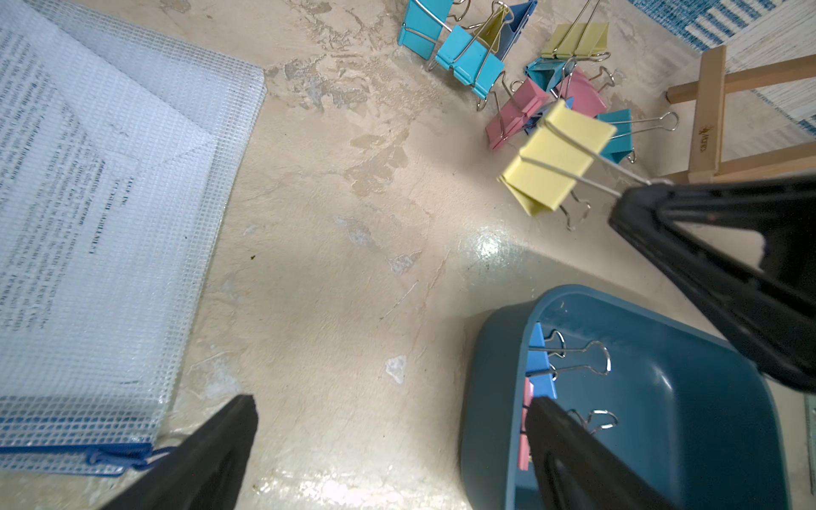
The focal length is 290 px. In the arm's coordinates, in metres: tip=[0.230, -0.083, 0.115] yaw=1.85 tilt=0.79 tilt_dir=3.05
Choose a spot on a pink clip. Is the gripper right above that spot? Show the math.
Pink clip: pixel (528, 98)
Spot straight below the gripper: (342, 369)
Gap right in the image: about 0.131 m
Gap up in the image: about 0.188 m
Image right, in the arm's axes = (cos(yaw), sin(yaw)) = (cos(1.85), sin(1.85)) = (-0.276, 0.961)
Image up, in the arm's axes = (-sin(yaw), cos(yaw)) = (-0.961, -0.276)
Move = gap right * image right + gap up * image up = 0.131 * (-0.276, 0.961) + 0.188 * (-0.961, -0.276) = (-0.217, 0.074) m
Target = tip + move = (0.230, -0.083) + (-0.217, 0.074) = (0.013, -0.009) m
Distance to move = sqrt((-0.217)^2 + 0.074^2) = 0.229 m
Lined up (within 0.02 m)? 0.229 >= 0.02, so no
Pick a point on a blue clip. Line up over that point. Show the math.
Blue clip: pixel (463, 54)
Spot straight below the gripper: (342, 369)
Gap right in the image: about 0.077 m
Gap up in the image: about 0.216 m
Image right, in the arm's axes = (cos(yaw), sin(yaw)) = (cos(1.85), sin(1.85)) = (-0.276, 0.961)
Image up, in the arm's axes = (-sin(yaw), cos(yaw)) = (-0.961, -0.276)
Move = gap right * image right + gap up * image up = 0.077 * (-0.276, 0.961) + 0.216 * (-0.961, -0.276) = (-0.229, 0.014) m
Target = tip + move = (0.230, -0.083) + (-0.229, 0.014) = (0.001, -0.069) m
Distance to move = sqrt((-0.229)^2 + 0.014^2) = 0.229 m
Lined up before the move (within 0.02 m)? 0.229 >= 0.02, so no
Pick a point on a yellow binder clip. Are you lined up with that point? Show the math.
Yellow binder clip: pixel (579, 39)
Spot straight below the gripper: (342, 369)
Gap right in the image: about 0.217 m
Gap up in the image: about 0.283 m
Image right, in the arm's axes = (cos(yaw), sin(yaw)) = (cos(1.85), sin(1.85)) = (-0.276, 0.961)
Image up, in the arm's axes = (-sin(yaw), cos(yaw)) = (-0.961, -0.276)
Move = gap right * image right + gap up * image up = 0.217 * (-0.276, 0.961) + 0.283 * (-0.961, -0.276) = (-0.332, 0.130) m
Target = tip + move = (0.230, -0.083) + (-0.332, 0.130) = (-0.102, 0.047) m
Distance to move = sqrt((-0.332)^2 + 0.130^2) = 0.357 m
Lined up (within 0.02 m)? 0.357 >= 0.02, so no
